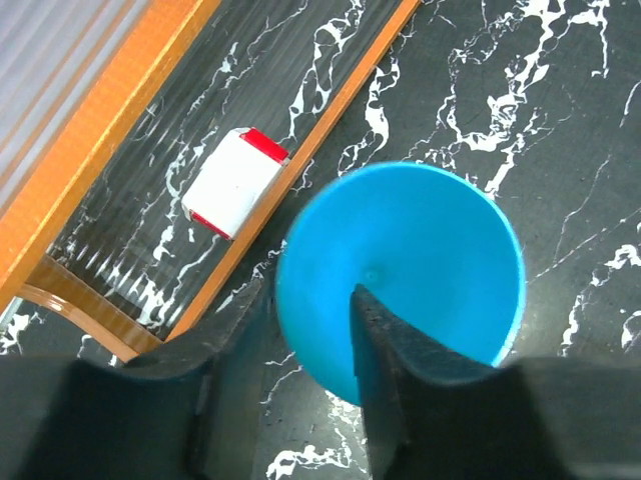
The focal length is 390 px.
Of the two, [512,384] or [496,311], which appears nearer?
[512,384]

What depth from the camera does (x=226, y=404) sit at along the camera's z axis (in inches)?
3.14

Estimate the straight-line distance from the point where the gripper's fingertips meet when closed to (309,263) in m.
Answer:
0.011

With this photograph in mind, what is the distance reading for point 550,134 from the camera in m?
0.290

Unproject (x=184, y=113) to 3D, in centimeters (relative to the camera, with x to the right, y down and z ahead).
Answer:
(-10.2, -10.3, 31.1)

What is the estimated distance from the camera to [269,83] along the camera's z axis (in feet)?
1.005

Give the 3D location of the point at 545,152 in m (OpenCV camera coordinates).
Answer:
(0.173, -0.067, 0.290)

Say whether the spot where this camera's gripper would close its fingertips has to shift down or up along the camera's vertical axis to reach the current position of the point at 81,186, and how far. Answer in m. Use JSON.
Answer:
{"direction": "up", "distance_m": 0.041}

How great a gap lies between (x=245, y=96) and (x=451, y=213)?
0.721ft

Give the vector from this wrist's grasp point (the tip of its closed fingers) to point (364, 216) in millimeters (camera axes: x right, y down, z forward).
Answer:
(22, -29, 6)

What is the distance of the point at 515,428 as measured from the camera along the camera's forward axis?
0.033m

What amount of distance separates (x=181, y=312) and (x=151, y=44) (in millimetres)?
206

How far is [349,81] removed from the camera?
27.7 centimetres

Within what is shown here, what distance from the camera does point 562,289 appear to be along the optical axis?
285 mm

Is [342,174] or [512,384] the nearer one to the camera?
[512,384]

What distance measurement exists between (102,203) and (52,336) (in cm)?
11.6

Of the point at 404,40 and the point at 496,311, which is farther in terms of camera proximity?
the point at 404,40

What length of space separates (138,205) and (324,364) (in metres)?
0.235

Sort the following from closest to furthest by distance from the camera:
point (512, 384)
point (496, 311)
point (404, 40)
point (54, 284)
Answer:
1. point (512, 384)
2. point (496, 311)
3. point (54, 284)
4. point (404, 40)

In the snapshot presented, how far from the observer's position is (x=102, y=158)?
0.154 meters

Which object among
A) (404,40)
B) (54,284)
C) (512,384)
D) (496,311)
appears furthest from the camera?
(404,40)

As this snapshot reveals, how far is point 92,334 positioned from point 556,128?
365 mm

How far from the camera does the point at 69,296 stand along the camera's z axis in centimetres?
27.7

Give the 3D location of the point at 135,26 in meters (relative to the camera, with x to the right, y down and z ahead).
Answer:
(-0.070, -0.086, 0.154)

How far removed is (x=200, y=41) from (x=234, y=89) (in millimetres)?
49

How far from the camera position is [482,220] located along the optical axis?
137mm

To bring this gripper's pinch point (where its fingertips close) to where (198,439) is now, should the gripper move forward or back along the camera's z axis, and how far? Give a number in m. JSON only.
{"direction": "back", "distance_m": 0.087}
